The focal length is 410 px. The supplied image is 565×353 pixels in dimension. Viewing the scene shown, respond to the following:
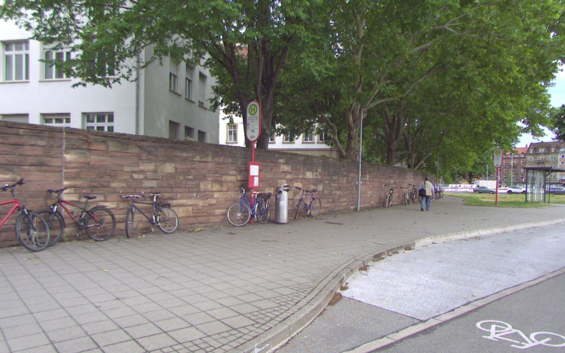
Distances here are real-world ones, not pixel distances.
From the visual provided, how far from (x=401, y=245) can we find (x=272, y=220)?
14.9 ft

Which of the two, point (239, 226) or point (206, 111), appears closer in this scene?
point (239, 226)

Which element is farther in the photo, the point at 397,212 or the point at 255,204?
the point at 397,212

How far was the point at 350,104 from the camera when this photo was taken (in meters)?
19.7

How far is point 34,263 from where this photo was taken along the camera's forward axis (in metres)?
6.08

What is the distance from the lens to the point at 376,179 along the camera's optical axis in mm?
20865

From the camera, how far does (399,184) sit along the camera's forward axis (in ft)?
79.3

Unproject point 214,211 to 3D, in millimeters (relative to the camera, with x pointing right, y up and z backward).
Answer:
(-1914, -939, -11389)

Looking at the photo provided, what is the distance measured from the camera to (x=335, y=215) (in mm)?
15261

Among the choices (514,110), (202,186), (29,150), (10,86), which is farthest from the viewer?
(514,110)

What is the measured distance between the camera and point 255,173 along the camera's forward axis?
12.2 m

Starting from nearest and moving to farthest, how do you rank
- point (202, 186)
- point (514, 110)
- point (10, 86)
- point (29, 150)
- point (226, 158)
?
point (29, 150), point (202, 186), point (226, 158), point (10, 86), point (514, 110)

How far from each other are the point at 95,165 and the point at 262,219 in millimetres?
5676

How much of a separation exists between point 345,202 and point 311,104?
14.7ft

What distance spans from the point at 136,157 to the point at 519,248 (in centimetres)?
964

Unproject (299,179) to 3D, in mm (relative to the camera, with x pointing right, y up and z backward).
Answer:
(602, -100, -14820)

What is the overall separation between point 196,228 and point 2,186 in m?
4.42

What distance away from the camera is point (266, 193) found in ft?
42.0

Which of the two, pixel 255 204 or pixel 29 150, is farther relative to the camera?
pixel 255 204

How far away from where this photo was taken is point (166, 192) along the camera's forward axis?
398 inches

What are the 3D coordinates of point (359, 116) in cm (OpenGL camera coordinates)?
(380, 287, -2054)

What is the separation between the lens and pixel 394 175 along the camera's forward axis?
2325 cm

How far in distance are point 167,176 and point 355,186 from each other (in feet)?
34.1
